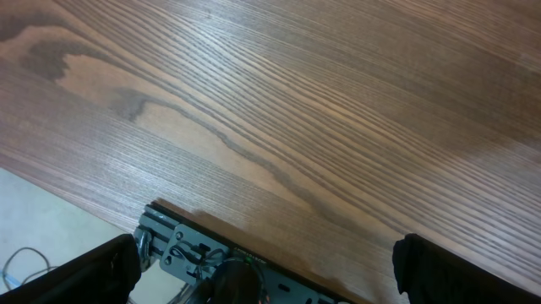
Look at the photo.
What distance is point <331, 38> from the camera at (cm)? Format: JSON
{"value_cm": 33.6}
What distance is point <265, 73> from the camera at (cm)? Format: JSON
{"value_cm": 34.5}
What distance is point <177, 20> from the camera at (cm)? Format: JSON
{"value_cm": 35.0}
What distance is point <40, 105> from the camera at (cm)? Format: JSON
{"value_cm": 37.5}
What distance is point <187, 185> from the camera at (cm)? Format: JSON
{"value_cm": 36.4}
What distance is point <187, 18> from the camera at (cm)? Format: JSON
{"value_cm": 34.9}
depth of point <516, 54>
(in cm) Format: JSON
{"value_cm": 31.8}
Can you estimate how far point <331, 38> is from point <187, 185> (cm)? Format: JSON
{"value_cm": 26.3}
